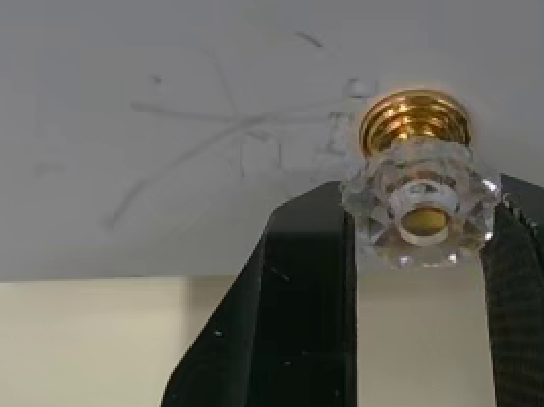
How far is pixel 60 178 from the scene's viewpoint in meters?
0.106

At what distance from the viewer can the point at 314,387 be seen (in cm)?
6.3

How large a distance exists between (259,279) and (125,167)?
1.49 inches

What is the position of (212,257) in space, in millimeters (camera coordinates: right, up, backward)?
(-8, -7, -115)

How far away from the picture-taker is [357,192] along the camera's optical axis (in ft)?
0.300

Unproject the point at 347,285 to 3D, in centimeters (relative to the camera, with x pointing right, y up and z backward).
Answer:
(0.7, -0.7, -7.2)

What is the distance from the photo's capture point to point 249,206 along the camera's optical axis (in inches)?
4.30

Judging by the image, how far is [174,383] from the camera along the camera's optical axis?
0.224ft

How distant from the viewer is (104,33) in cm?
9.1

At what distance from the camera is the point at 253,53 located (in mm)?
93

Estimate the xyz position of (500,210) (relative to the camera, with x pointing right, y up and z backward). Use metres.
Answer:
(0.025, -0.001, -0.086)

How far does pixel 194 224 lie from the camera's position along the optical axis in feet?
0.365

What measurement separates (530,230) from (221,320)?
0.030 m

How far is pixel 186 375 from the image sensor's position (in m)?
0.069
